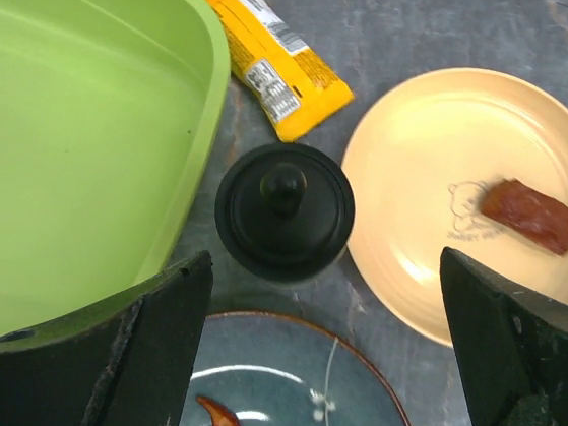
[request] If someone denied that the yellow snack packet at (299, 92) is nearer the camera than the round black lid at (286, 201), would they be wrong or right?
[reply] right
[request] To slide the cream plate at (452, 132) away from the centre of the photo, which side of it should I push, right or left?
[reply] left
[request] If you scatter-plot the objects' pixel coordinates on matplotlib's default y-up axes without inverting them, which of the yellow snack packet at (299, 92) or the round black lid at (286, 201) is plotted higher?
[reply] the round black lid
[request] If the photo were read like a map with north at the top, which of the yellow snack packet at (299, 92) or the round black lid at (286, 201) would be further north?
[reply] the yellow snack packet
